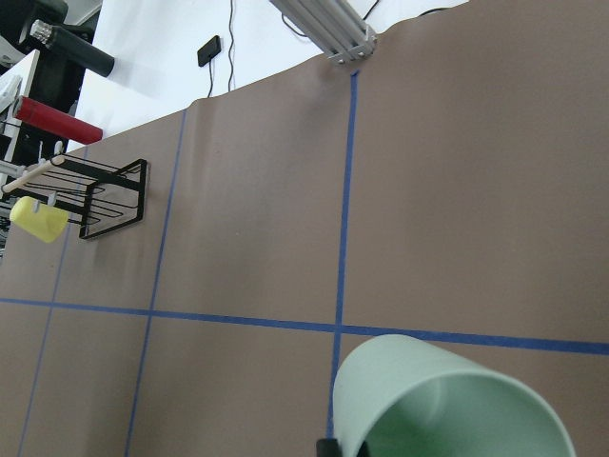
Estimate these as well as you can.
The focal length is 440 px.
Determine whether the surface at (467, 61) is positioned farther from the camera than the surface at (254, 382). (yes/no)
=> no
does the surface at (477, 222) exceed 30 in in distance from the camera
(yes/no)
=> no
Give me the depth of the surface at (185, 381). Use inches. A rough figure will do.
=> 27
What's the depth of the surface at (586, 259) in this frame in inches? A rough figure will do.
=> 16
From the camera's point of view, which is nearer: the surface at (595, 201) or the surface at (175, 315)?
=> surface at (595, 201)
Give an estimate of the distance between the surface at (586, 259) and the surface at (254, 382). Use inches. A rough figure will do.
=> 17
